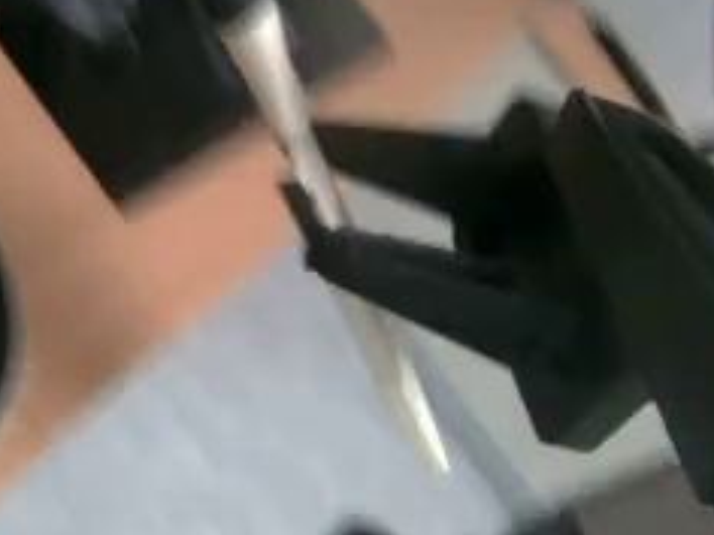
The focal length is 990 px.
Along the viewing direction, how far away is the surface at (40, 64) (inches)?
27.6 inches

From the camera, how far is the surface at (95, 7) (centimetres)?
79.7 centimetres

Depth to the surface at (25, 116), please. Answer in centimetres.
66.3 centimetres

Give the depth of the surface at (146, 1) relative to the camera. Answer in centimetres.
87.2 centimetres

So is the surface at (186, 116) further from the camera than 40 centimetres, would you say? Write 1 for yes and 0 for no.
1

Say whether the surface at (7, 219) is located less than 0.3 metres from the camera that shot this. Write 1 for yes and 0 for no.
0

